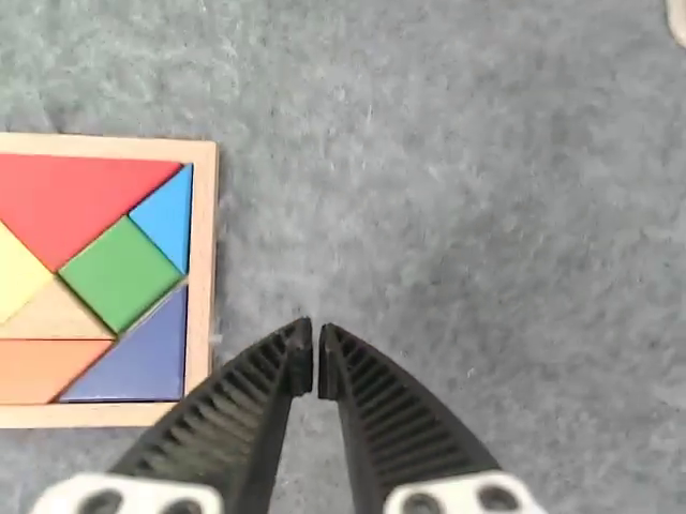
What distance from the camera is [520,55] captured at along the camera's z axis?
0.771 feet

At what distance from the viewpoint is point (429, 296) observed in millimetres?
222

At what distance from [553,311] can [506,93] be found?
10.5cm

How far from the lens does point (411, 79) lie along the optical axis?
0.754 feet

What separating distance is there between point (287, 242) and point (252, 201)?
0.080 ft

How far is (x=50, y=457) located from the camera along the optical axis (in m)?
0.202

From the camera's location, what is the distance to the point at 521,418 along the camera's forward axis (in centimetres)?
21.9

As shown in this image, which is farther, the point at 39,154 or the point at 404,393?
the point at 39,154

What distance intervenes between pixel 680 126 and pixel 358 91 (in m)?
0.158

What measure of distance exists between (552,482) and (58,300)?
227mm

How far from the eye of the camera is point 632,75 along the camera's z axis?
23.8 centimetres

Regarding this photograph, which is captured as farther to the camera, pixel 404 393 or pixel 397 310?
pixel 397 310

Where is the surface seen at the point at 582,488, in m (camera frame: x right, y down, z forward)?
(0.110, 0.106, 0.218)

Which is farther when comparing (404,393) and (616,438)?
(616,438)

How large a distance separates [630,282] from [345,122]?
0.152 metres

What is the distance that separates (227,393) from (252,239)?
126mm

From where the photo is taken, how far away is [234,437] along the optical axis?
87 millimetres

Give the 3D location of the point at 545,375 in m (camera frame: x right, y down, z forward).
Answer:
(0.094, 0.056, 0.222)

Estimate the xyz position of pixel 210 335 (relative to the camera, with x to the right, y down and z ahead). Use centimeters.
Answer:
(-5.5, 3.6, 21.0)

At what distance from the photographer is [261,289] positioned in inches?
8.49

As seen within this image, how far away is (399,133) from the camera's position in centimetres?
22.7
